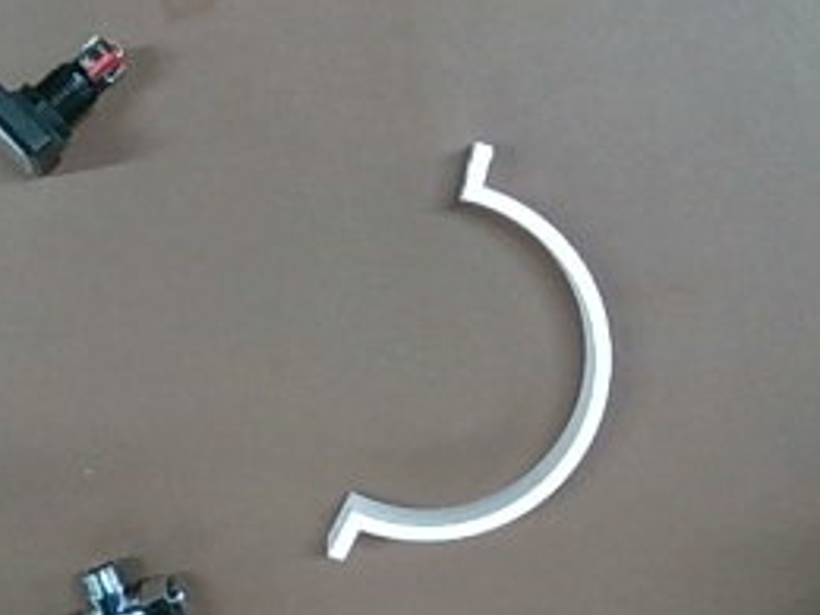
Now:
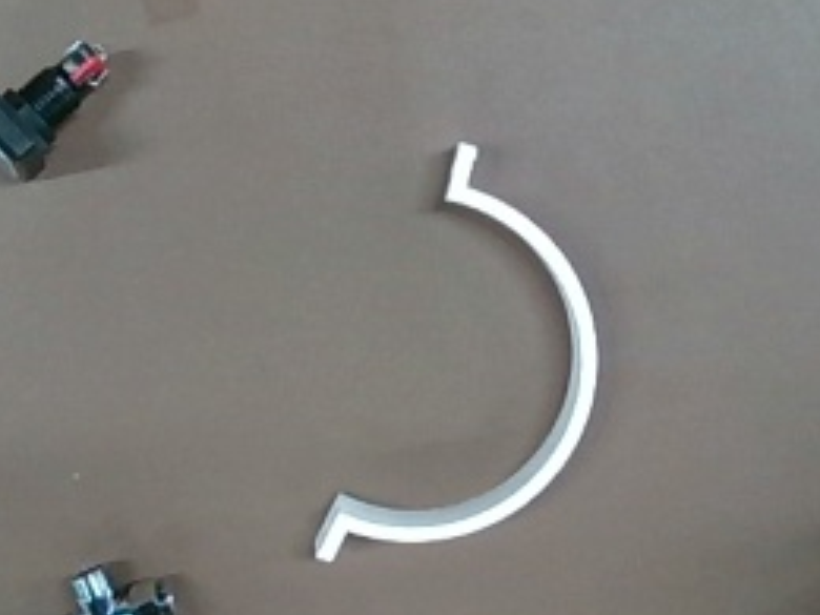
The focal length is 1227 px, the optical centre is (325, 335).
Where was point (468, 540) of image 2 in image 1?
[479, 540]
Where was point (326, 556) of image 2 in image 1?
[338, 555]
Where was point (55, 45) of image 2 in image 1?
[71, 41]
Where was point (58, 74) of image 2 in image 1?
[74, 69]
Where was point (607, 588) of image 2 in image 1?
[618, 588]
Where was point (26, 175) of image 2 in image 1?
[42, 170]
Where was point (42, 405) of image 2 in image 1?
[55, 401]
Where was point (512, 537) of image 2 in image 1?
[523, 537]
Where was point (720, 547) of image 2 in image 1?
[731, 548]
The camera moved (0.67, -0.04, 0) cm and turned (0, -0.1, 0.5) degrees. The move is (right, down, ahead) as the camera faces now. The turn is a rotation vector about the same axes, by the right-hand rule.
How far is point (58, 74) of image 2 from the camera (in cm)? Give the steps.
Same point in image 1: (74, 69)
Lens distortion: small
With the camera's turn undone = (74, 69) rotated by (0, 0.1, -0.5) degrees = (74, 71)
Shift in x = 74 − 58 = 16 px
Pixels from centre = 74 − 325 = -251 px
Depth = (focal length × move right − pixels from centre × move ahead) ÷ shift = (1227 × 0.67 − (-251) × 0) ÷ 16 = (822.09 − 0) ÷ 16 = 822.09 ÷ 16 = 51.4 cm
